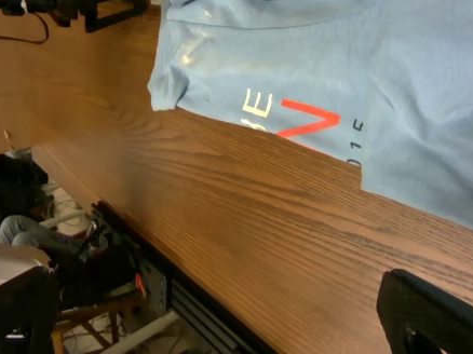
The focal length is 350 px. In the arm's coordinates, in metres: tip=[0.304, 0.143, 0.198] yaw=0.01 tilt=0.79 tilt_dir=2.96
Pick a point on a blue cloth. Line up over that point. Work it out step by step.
Blue cloth: pixel (406, 56)
Going straight down, the gripper lands at: (428, 151)
Gap right in the picture: about -0.019 m
Gap up in the picture: about 0.059 m
Picture right, in the arm's axes = (cos(yaw), sin(yaw)) = (cos(0.01), sin(0.01)) = (1.000, 0.010)
Picture up, in the arm's axes = (-sin(yaw), cos(yaw)) = (-0.010, 1.000)
Move = gap right * picture right + gap up * picture up = -0.019 * (1.000, 0.010) + 0.059 * (-0.010, 1.000) = (-0.020, 0.059) m
New position = tip + move = (0.304, 0.143) + (-0.020, 0.059) = (0.284, 0.202) m
Length of the move = sqrt((-0.020)^2 + 0.059^2) = 0.062 m
Lined up before moving (within 0.02 m)? 0.062 >= 0.02, so no
